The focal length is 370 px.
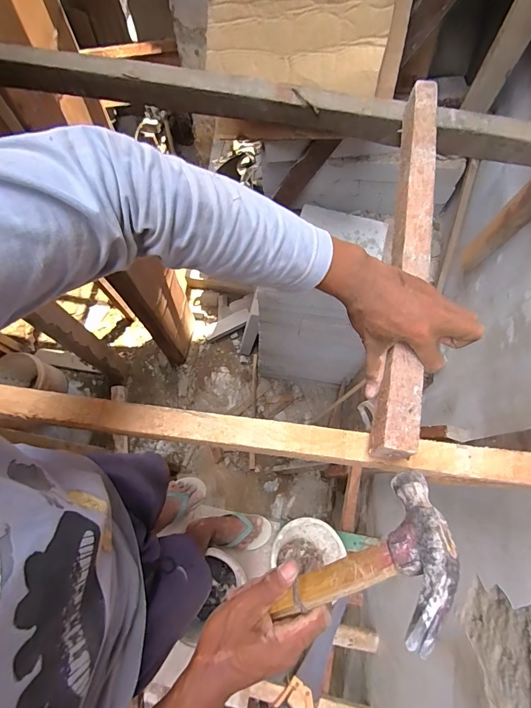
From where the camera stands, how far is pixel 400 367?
395 mm

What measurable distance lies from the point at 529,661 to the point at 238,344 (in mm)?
2257

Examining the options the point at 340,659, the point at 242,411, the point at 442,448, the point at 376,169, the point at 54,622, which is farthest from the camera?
the point at 242,411

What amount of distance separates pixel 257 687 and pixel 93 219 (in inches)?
57.37

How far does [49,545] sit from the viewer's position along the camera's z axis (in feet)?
0.842

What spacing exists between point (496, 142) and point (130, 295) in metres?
2.097

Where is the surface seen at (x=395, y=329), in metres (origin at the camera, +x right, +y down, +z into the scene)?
(0.134, -0.025, 0.381)

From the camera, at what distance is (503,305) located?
81.2 cm

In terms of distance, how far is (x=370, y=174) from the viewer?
1.154 m

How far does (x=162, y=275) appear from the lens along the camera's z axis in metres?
1.911

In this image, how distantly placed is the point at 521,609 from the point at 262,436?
0.576 m

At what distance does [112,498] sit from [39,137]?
0.429m

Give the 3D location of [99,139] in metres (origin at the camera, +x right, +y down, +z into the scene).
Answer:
(-0.116, -0.150, 0.260)

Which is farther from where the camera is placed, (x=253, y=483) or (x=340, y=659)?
(x=253, y=483)

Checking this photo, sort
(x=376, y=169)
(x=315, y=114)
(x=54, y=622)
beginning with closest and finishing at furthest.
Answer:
(x=54, y=622), (x=315, y=114), (x=376, y=169)

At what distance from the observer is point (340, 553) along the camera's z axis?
1.186 m

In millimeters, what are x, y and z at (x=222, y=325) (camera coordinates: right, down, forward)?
(-304, -203, 2656)

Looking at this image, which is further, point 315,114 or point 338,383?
point 338,383

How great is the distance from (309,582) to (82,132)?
407 mm

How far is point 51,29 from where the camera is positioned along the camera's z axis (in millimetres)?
947

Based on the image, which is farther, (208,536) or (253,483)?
(253,483)

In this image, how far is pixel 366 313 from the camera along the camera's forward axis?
39.3cm

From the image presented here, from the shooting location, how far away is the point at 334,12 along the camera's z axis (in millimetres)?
740
